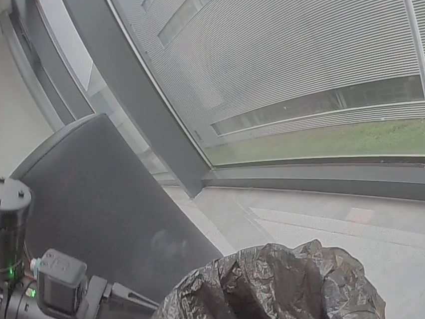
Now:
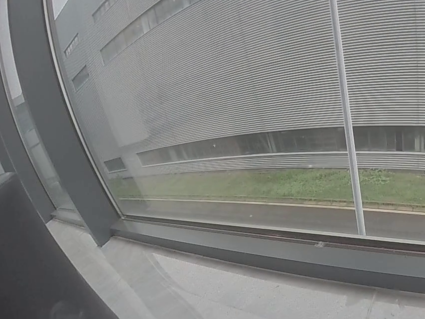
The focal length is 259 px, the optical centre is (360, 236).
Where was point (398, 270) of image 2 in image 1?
out of view
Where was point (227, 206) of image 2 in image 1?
[325, 137]
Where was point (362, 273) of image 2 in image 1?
out of view
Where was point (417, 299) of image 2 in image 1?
out of view
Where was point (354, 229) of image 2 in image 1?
out of view
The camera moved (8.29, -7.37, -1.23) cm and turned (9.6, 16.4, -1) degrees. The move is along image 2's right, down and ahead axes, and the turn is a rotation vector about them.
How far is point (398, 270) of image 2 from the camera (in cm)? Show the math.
Match in image 1: out of view, so can't triangulate
Depth: about 50.9 cm
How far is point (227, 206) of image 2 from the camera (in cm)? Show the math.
Match in image 1: (325, 137)
Lens distortion: too large to triangulate
Depth: about 65.5 cm
